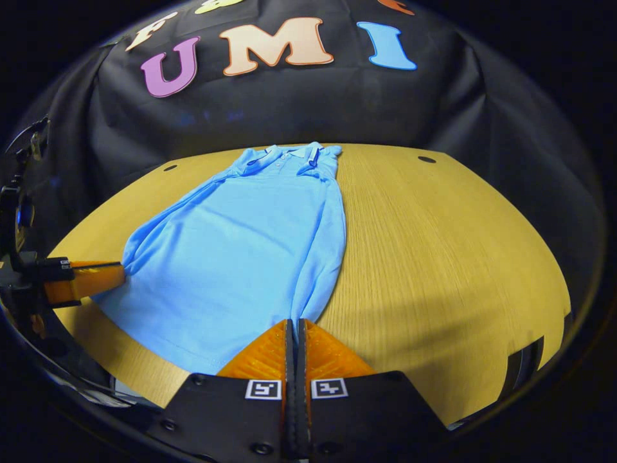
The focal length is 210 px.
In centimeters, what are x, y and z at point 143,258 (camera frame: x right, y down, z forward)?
(-22.2, 4.0, 20.8)

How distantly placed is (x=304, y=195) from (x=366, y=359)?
27.7 centimetres

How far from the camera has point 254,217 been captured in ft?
0.929

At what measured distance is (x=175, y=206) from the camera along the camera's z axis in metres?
0.311

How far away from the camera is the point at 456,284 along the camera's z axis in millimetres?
167

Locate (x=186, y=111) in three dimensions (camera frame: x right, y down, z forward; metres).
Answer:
(-0.413, -0.482, 0.502)

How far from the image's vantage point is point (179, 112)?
0.495 m

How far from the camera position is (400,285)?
0.577 feet

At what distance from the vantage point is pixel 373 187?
0.344 m

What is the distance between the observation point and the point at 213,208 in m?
0.310

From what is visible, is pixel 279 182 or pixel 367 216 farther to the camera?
pixel 279 182

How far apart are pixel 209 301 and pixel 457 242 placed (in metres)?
0.299

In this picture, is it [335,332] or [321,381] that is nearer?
[321,381]

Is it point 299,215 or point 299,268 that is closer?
point 299,268

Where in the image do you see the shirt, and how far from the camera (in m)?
(243, 251), 0.229 m

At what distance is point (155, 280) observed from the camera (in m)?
0.186

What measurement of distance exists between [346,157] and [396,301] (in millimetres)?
436

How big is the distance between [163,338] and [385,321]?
0.201m
